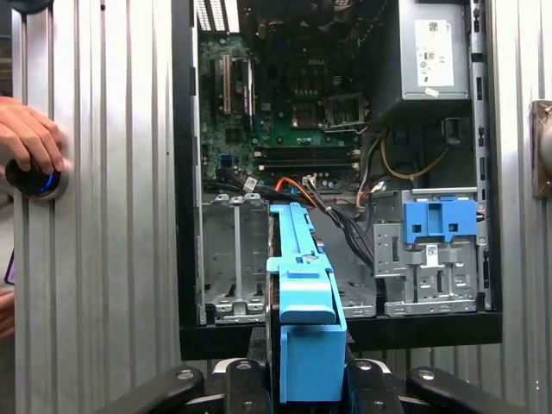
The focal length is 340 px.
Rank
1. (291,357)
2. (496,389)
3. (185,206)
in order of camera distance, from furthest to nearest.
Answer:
1. (496,389)
2. (185,206)
3. (291,357)

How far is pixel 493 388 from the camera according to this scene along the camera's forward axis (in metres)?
0.563

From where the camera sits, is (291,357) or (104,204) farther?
(104,204)

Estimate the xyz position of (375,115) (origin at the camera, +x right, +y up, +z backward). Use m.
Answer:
(0.143, 0.135, -0.482)

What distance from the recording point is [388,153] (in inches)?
21.38

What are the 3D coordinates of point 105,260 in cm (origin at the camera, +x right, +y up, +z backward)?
(-26.2, -7.8, -53.1)

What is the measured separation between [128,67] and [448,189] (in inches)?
19.51

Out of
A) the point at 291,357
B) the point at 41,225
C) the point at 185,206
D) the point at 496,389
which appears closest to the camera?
the point at 291,357

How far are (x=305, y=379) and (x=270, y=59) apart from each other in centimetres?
50.9

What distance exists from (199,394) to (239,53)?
51.6 centimetres

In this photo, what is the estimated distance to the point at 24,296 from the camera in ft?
1.709

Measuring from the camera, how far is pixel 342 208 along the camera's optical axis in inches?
21.10

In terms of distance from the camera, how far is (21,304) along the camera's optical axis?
0.520m

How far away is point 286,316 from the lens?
0.104m

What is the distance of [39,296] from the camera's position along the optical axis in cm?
52.2

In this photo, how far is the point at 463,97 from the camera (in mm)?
395

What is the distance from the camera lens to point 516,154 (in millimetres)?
564

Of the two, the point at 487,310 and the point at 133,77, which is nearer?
the point at 487,310

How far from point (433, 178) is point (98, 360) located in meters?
0.575

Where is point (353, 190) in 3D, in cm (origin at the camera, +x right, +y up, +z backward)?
(12.3, 3.2, -53.4)

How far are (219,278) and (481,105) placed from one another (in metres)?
0.418

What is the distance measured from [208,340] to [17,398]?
38.7cm
